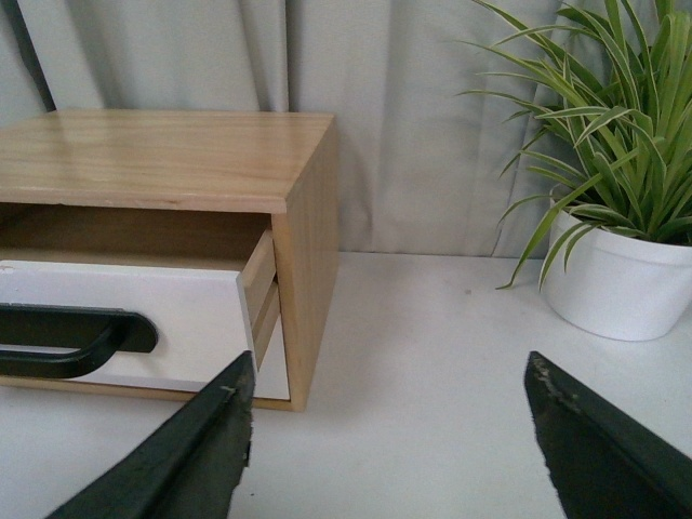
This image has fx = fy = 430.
- viewer distance to the drawer seen at (162, 315): 0.240 metres.
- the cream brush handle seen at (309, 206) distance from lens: Not visible.
